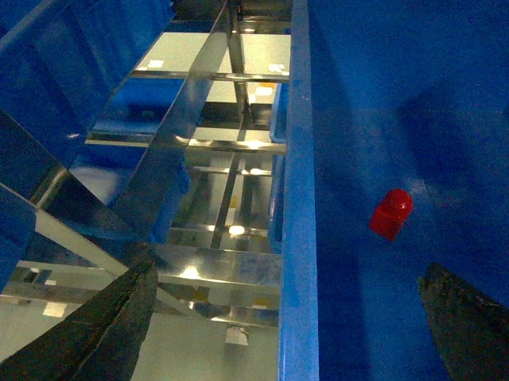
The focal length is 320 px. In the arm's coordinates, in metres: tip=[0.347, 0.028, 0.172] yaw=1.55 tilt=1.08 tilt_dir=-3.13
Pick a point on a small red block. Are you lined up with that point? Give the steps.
Small red block: pixel (392, 213)
Spot straight below the gripper: (287, 312)
Offset right in the picture: about 0.113 m
Offset up in the picture: about 0.128 m
Picture right, in the arm's axes = (cos(yaw), sin(yaw)) = (cos(1.55), sin(1.55)) = (0.021, 1.000)
Picture up, in the arm's axes = (-sin(yaw), cos(yaw)) = (-1.000, 0.021)
Move = offset right * picture right + offset up * picture up = 0.113 * (0.021, 1.000) + 0.128 * (-1.000, 0.021) = (-0.126, 0.116) m
Goal = tip + move = (0.347, 0.028) + (-0.126, 0.116) = (0.221, 0.144) m
Distance to move = sqrt((-0.126)^2 + 0.116^2) = 0.171 m
Lined up (within 0.02 m)? 0.171 >= 0.02, so no
